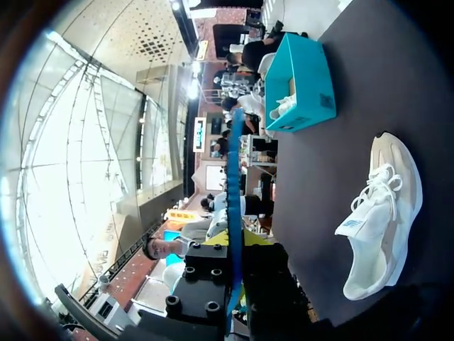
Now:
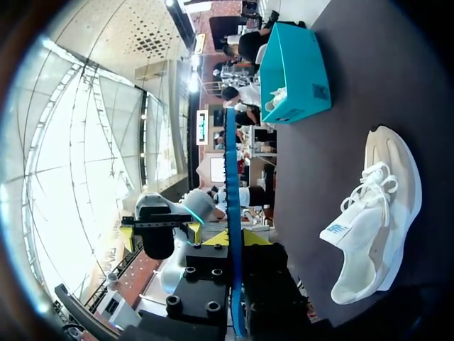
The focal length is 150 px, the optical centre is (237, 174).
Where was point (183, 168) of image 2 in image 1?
[178, 174]
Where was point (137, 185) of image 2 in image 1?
[131, 188]
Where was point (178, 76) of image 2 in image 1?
[178, 82]
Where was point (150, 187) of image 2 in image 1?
[145, 191]
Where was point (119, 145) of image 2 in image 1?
[116, 148]
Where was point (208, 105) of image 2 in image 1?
[207, 113]
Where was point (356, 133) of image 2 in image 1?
[359, 141]
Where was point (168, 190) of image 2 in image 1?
[162, 195]
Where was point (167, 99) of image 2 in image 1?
[166, 104]
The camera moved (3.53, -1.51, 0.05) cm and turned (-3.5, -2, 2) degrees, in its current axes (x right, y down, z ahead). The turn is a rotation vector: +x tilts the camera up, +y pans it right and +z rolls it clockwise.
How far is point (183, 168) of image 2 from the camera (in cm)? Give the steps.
Same point in image 1: (178, 174)
Lens distortion: small
With the camera's turn undone = (178, 174) rotated by (3.5, 2, -2) degrees = (184, 167)
Parallax in x = 184 - 183 = 1 px, too small to triangulate
Estimated depth ≈ 665.9 cm
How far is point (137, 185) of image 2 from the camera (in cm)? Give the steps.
Same point in image 1: (131, 188)
Lens distortion: too large to triangulate
Estimated depth ≈ 457.6 cm
